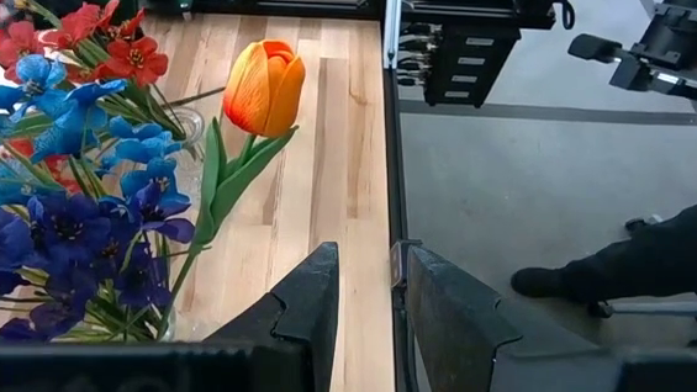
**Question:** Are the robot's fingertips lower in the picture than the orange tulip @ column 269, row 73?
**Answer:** Yes.

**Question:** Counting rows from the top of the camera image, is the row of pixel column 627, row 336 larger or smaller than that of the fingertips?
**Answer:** The row number is larger for pixel column 627, row 336.

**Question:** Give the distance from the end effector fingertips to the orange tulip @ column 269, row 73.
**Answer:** That's about 102 millimetres.

